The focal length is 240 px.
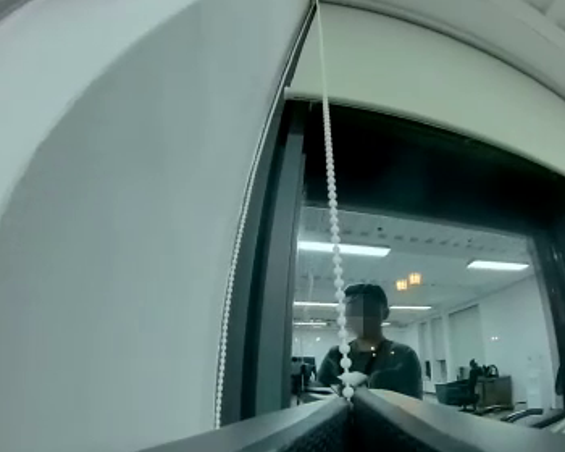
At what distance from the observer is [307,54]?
504mm

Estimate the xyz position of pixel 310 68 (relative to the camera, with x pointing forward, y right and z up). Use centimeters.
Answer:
(47.4, 4.4, 32.3)

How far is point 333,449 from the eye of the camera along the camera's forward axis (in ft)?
0.218

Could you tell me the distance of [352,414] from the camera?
0.262 ft

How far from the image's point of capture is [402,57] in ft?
1.725

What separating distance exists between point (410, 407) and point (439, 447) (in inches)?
1.05

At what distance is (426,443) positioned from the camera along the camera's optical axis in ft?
0.137

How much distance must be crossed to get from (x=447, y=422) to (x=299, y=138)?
459mm

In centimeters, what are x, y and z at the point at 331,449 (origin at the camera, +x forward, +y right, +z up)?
(6.6, 1.4, -8.3)

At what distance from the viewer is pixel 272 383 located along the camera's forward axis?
250 millimetres

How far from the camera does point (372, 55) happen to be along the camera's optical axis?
51.4cm

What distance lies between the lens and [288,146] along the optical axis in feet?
1.433
